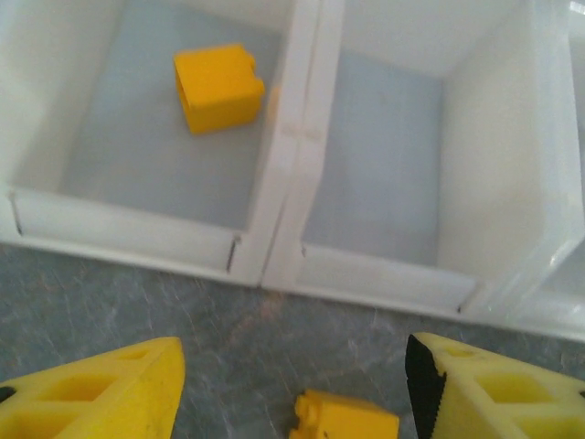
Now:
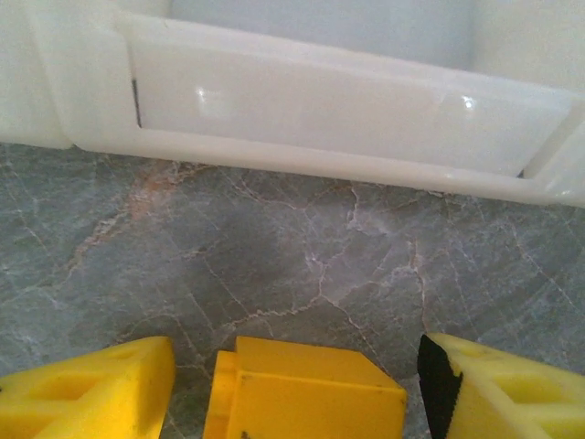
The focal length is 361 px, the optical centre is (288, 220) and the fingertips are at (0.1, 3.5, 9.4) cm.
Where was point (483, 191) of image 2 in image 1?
[440, 315]
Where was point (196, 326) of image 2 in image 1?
[290, 377]
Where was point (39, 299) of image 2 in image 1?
[212, 357]
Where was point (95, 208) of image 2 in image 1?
[243, 309]
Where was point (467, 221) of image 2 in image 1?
[435, 327]
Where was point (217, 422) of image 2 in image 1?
[306, 430]
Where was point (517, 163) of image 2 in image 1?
[455, 305]
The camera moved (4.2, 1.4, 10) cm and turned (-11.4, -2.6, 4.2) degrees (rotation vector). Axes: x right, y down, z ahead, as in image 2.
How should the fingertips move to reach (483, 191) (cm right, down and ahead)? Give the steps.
Match in image 1: (440, 315)
Lens distortion: small
With the camera's turn undone = (440, 315) rotated by (11.4, 2.6, -4.2) degrees = (459, 231)
Parallax in y = 231 − 191 = 40 px
Pixels from centre = 231 − 220 = 11 px
Depth = (focal length × move down − pixels from centre × move ahead) / parallax = (361 × 1.4 − 11 × 10) / 40 = (505.4 − 110) / 40 = 395.4 / 40 = 9.9 cm
Right of the camera = (x − centre x) × depth / focal length = (483 − 288) × 9.9 / 361 = 5.3 cm
Down from the camera = (y − centre y) × depth / focal length = (191 − 220) × 9.9 / 361 = -0.8 cm
From the fingertips = (right, down, depth) − fingertips = (5.3, -0.8, 9.9) − (0.1, 3.5, 9.4) = (5.2, -4.3, 0.5) cm
Between the fingers? no
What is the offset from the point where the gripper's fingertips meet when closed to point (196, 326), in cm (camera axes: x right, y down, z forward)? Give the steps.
Match in image 1: (290, 377)
Lens distortion: small
With the camera's turn undone = (290, 377) rotated by (11.4, 2.6, -4.2) degrees = (314, 297)
Parallax in x = 314 − 196 = 118 px
Pixels from centre = 314 − 288 = 26 px
Depth = (focal length × move right − pixels from centre × move ahead) / parallax = (361 × 4.2 − 26 × 10) / 118 = (1516.2 − 260) / 118 = 1256.2 / 118 = 10.6 cm
Right of the camera = (x − centre x) × depth / focal length = (196 − 288) × 10.6 / 361 = -2.7 cm
Down from the camera = (y − centre y) × depth / focal length = (326 − 220) × 10.6 / 361 = 3.1 cm
From the fingertips = (right, down, depth) − fingertips = (-2.7, 3.1, 10.6) − (0.1, 3.5, 9.4) = (-2.8, -0.4, 1.2) cm
Between the fingers? maybe
